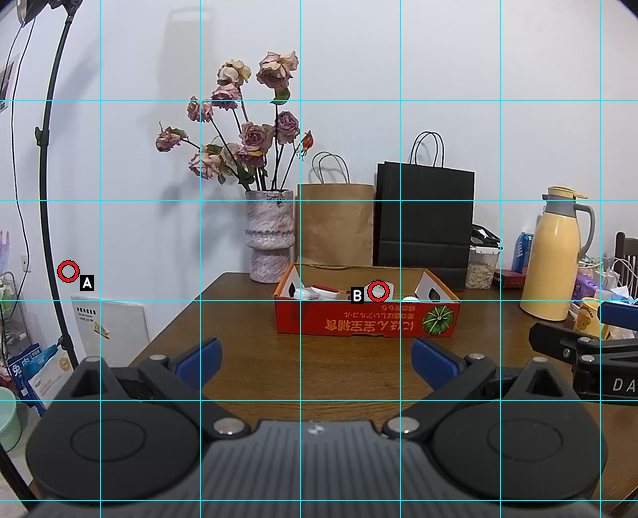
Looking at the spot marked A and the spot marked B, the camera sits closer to the spot marked B.
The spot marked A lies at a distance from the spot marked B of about 48.0 inches.
